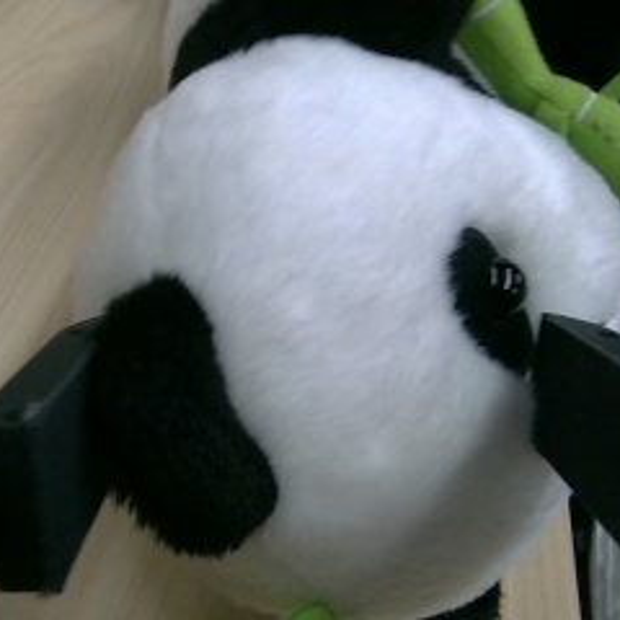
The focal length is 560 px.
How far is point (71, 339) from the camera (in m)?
0.091
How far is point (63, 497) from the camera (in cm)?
7.4
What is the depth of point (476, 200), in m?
0.108
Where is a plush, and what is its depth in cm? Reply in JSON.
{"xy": [352, 220], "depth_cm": 10.6}
